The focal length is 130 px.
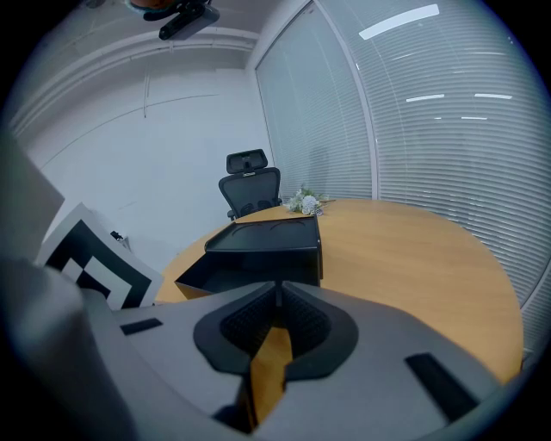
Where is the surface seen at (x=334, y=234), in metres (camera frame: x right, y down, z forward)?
(0.160, 0.046, 0.358)

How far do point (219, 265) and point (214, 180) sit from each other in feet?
4.53

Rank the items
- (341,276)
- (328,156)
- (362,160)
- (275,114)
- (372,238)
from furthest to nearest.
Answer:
(275,114)
(328,156)
(362,160)
(372,238)
(341,276)

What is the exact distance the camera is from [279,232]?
27.5cm

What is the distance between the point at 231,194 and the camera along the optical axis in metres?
1.04

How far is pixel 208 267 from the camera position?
25.8 cm

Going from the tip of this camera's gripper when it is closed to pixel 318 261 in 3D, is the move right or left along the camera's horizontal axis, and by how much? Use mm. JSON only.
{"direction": "right", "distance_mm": 73}

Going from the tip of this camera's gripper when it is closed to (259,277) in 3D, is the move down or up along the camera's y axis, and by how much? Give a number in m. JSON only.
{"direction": "down", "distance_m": 0.061}

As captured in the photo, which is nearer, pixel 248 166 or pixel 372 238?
pixel 372 238

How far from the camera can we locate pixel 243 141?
1410mm

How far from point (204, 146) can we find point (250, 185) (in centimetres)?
83.2

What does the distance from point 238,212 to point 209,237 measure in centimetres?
67.8

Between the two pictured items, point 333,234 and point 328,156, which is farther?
point 328,156

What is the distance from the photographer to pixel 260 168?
1020 millimetres

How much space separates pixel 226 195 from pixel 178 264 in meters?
0.79

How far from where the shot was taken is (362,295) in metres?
0.17

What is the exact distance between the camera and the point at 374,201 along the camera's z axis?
1.891 ft

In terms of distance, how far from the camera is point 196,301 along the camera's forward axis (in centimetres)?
6.3

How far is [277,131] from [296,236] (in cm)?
135.8

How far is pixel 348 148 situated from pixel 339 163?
11.6 cm

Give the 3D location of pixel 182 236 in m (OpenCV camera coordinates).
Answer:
(-1.146, 0.208, 1.340)

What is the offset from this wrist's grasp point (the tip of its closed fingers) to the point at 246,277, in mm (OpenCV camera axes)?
(-58, 65, 137)

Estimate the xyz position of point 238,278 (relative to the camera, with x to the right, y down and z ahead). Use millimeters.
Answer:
(-84, 122, 245)

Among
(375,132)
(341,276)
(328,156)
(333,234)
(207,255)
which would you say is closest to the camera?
(341,276)

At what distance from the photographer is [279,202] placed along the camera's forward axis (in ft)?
4.50

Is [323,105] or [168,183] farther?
[168,183]

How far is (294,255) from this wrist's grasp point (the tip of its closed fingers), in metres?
0.11
